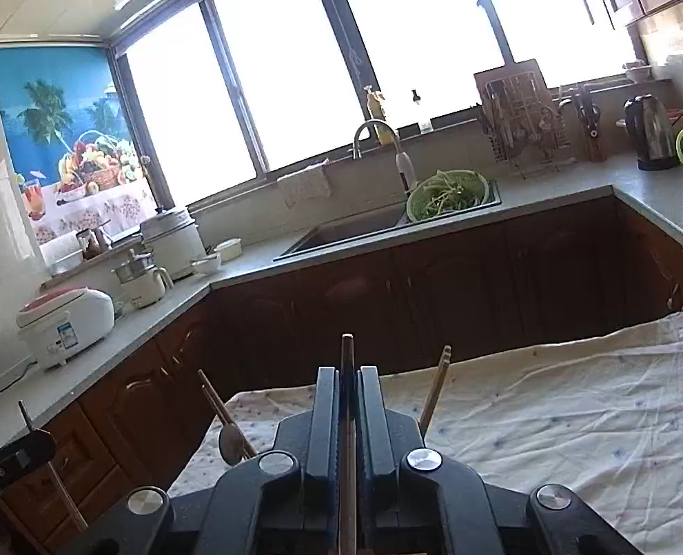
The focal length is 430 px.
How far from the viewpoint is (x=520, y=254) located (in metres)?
1.20

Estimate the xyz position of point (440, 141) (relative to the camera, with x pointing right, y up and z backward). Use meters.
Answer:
(0.408, 0.556, -1.651)

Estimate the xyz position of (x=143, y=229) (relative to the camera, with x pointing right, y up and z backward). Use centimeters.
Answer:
(-92.0, 22.0, -181.1)

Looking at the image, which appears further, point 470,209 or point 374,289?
point 374,289

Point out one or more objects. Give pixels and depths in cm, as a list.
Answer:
- dotted cloth (644, 458): 31.8 cm

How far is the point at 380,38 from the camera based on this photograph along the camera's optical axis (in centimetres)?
174.3

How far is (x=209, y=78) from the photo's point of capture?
205.1 centimetres

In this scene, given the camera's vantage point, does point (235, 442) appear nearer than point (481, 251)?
Yes

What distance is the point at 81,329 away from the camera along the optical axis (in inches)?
46.97

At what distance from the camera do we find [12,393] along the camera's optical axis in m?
1.04

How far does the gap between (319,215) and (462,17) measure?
1.14 m

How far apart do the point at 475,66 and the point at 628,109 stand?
2.815 ft

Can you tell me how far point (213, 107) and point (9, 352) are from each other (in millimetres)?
1601

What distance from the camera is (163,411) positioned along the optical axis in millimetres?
1240

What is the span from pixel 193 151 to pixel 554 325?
2.03 metres

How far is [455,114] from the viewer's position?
169.5 cm

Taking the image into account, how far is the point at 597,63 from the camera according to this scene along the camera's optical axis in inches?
57.27

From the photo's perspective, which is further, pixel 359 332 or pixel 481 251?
pixel 359 332
